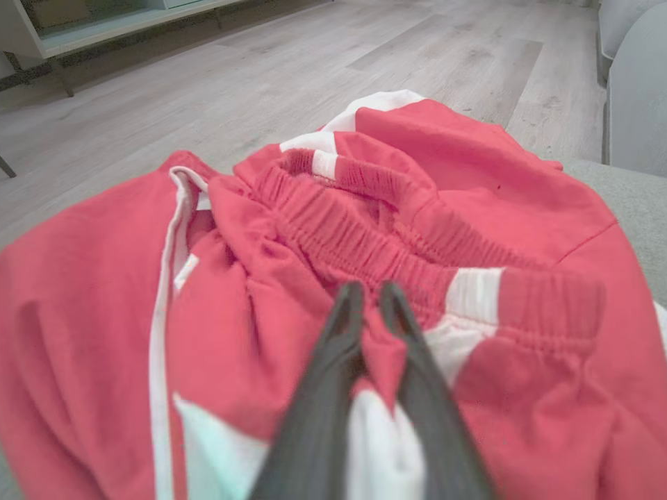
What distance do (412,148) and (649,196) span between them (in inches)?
6.60

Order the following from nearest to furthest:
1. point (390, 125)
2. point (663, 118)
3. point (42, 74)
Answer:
point (390, 125) → point (663, 118) → point (42, 74)

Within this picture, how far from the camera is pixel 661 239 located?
17.5cm

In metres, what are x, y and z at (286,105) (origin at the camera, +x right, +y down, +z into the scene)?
(-0.159, -0.500, 1.214)

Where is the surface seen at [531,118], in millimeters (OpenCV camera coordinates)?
(675, -452, 1102)

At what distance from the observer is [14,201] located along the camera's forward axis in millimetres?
901

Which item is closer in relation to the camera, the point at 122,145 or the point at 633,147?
the point at 633,147

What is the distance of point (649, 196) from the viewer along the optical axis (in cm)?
20.6

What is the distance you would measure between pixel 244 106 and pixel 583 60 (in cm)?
159.5

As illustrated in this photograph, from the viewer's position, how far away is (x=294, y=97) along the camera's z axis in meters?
1.263

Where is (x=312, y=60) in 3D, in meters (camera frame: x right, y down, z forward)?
(-0.090, -0.836, 1.534)

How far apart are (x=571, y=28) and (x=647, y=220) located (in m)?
2.520

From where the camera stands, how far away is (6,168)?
0.968m

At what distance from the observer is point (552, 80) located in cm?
134.5

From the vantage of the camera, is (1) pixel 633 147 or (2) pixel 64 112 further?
(2) pixel 64 112

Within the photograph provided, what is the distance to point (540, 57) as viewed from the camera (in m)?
1.543

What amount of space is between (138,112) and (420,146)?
130.6 cm

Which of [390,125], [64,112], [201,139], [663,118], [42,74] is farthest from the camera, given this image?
[42,74]

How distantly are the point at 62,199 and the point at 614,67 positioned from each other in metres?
1.702

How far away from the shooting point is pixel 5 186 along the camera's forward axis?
3.123 ft

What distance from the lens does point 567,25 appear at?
6.532 ft

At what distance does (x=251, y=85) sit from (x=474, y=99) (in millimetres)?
837

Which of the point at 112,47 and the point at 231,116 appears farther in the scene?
the point at 112,47
